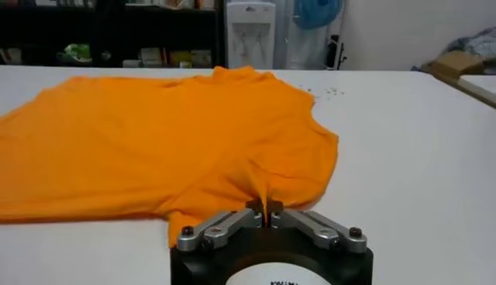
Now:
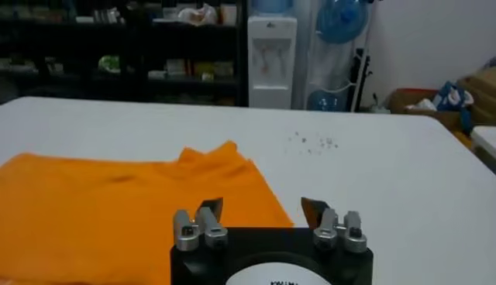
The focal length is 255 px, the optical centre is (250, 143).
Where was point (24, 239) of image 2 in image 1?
[28, 176]
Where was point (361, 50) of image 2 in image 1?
[336, 36]
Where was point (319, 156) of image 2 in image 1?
[328, 100]
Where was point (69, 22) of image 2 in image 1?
[27, 5]
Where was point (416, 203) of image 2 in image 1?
[430, 128]
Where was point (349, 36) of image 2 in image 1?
[326, 19]
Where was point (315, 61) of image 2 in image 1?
[291, 49]
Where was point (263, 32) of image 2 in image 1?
[243, 16]
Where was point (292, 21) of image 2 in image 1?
[271, 5]
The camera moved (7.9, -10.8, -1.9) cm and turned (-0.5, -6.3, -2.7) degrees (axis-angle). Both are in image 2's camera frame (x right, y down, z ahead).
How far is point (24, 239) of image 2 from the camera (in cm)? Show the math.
Same point in image 1: (28, 176)
Lens distortion: small
Corrected for the turn = (28, 176) rotated by (0.5, 6.3, 2.7) degrees = (72, 162)
Shift in y = 162 - 239 = -77 px
Pixels from centre = 162 - 143 = 19 px
Depth = (focal length * move down - pixels from centre * move ahead) / shift = (255 * (-10.8) - 19 * (-1.9)) / (-77) = (-2754 - (-36.1)) / (-77) = -2717.9 / (-77) = 35.3 cm
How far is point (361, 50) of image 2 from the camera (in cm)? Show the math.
Same point in image 1: (336, 36)
Lens distortion: small
Corrected for the turn = (336, 36) rotated by (0.5, 6.3, 2.7) degrees = (374, 33)
Shift in y = 33 - 50 = -17 px
Pixels from centre = 33 - 143 = -110 px
Depth = (focal length * move down - pixels from centre * move ahead) / shift = (255 * (-10.8) - (-110) * (-1.9)) / (-17) = (-2754 - 209) / (-17) = -2963 / (-17) = 174.3 cm
